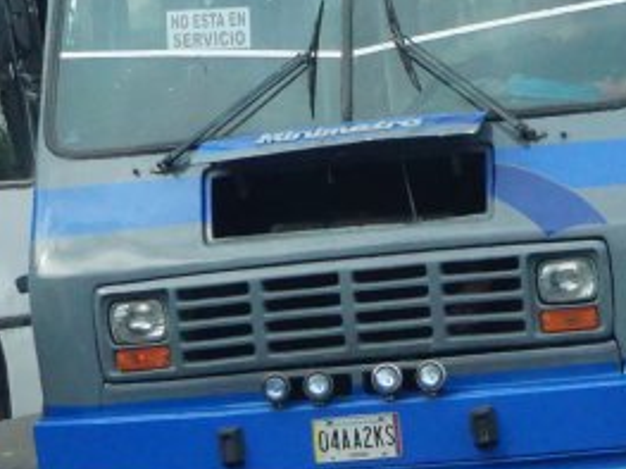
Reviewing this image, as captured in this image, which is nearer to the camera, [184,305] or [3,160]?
[184,305]

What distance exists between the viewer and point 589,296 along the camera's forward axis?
11648 mm

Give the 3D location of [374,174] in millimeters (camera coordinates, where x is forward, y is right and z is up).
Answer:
(11887, 216, 207)

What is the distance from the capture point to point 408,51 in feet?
39.5

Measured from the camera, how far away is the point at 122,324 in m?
12.1

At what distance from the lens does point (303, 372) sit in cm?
1181

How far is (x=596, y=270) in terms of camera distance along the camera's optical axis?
459 inches

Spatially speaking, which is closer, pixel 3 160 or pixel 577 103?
pixel 577 103

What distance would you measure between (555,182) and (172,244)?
1376 mm

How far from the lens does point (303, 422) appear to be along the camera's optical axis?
11.7m

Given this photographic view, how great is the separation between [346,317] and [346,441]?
1.39ft

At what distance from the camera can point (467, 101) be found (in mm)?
11930

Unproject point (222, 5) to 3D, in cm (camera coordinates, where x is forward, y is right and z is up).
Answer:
(1229, -33, 82)

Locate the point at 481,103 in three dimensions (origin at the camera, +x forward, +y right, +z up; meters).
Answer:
(11.91, 0.59, 0.46)

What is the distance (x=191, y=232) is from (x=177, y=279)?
0.18 meters

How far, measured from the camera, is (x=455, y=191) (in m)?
11.9

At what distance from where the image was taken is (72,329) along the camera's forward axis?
12147mm

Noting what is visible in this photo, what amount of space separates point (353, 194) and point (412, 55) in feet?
1.78

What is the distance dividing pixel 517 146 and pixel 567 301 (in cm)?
58

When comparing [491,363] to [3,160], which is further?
[3,160]

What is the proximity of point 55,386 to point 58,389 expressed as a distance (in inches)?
0.6
